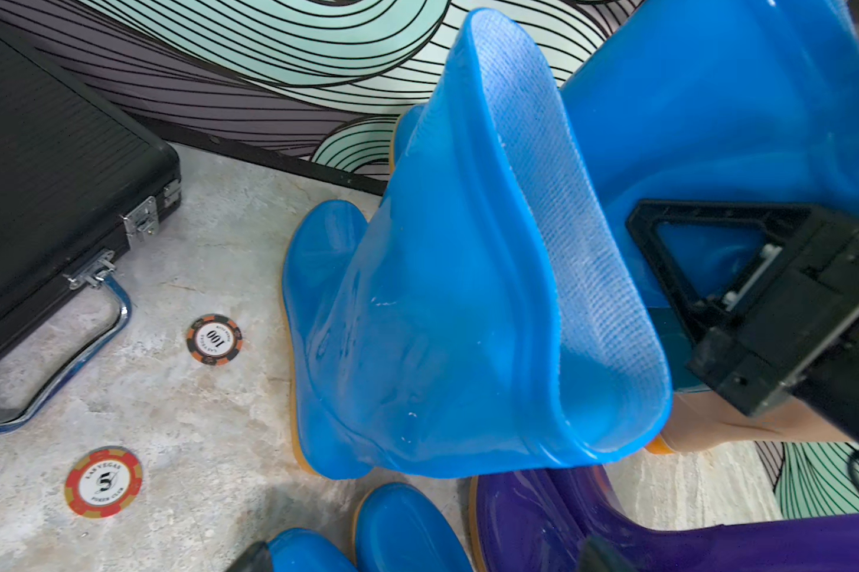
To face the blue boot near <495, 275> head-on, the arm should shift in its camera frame up.
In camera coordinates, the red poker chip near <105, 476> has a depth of 25.9 centimetres.
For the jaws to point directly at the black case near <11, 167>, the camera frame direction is up.
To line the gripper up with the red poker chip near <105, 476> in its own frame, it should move 21.0 centimetres to the left and 11.1 centimetres down.
